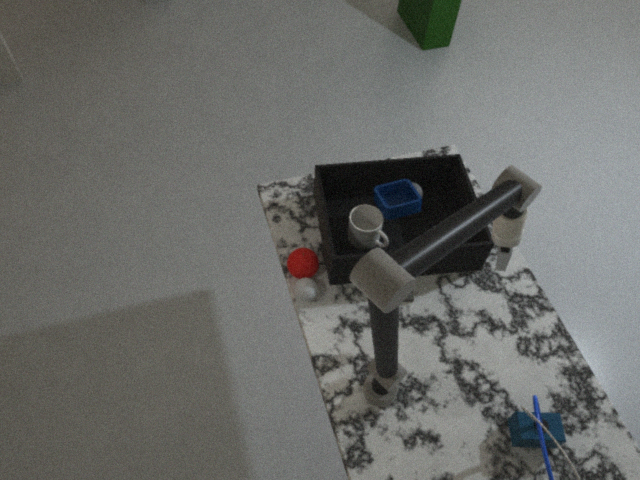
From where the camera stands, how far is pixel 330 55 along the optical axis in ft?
10.03

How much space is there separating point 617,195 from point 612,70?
3.107 ft

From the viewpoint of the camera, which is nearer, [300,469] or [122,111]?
[300,469]

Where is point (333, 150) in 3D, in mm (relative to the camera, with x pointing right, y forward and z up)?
(65, 2642, 429)

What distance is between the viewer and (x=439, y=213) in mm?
1535

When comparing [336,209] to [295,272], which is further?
[336,209]

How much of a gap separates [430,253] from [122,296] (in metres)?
1.69

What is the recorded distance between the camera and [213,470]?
1797mm

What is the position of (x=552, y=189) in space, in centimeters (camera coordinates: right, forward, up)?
(107.7, 255.5, 23.4)

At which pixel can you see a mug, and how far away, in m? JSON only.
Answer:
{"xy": [366, 222], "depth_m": 1.497}

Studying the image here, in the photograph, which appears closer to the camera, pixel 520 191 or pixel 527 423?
pixel 520 191

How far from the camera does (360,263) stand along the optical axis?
0.69m

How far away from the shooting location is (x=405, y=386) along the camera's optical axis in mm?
1248

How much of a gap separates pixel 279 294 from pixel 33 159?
134.2cm

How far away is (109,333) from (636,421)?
1927 mm

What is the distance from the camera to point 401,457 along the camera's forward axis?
3.804 feet

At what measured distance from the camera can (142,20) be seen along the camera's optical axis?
10.402ft

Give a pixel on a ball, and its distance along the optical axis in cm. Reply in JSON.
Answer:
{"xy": [305, 289], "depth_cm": 132.0}

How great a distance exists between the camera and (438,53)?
3105 millimetres
